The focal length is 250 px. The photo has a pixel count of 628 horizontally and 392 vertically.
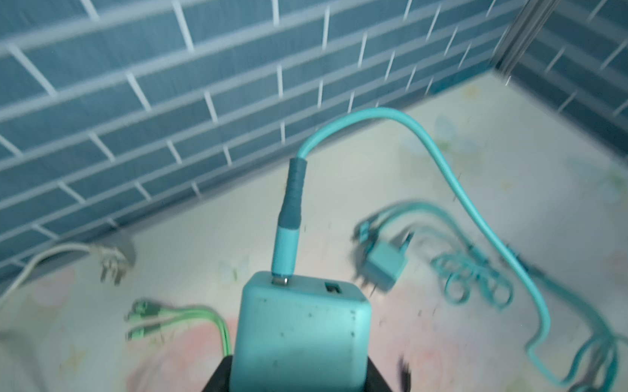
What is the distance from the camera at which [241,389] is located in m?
0.067

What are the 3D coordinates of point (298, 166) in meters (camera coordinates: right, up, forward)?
(-0.006, 0.009, 0.094)

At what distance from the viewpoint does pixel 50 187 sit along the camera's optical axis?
262 millimetres

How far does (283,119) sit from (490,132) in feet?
1.131

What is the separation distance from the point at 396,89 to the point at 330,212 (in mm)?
255

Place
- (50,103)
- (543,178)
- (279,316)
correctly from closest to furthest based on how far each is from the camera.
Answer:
(279,316) < (50,103) < (543,178)

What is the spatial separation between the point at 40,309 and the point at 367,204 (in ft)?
1.441

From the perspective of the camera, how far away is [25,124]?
0.699ft

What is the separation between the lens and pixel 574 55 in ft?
1.635

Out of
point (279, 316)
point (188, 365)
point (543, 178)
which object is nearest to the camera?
point (279, 316)

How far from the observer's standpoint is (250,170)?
0.411m

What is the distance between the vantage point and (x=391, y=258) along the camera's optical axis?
0.992 ft

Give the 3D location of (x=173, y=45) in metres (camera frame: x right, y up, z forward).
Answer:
(-0.132, 0.131, 0.237)

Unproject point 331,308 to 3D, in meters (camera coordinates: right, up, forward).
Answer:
(0.005, -0.031, 0.072)

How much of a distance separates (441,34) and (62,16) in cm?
46.8

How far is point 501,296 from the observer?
1.029 ft

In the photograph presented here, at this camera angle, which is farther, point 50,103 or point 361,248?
point 361,248

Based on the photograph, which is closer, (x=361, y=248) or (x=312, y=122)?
(x=361, y=248)

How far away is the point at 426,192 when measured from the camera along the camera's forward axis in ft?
1.268

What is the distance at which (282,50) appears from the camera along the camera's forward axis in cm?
30.2

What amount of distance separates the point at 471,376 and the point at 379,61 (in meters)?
0.392

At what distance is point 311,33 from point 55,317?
43.9 cm

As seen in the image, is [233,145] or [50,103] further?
[233,145]
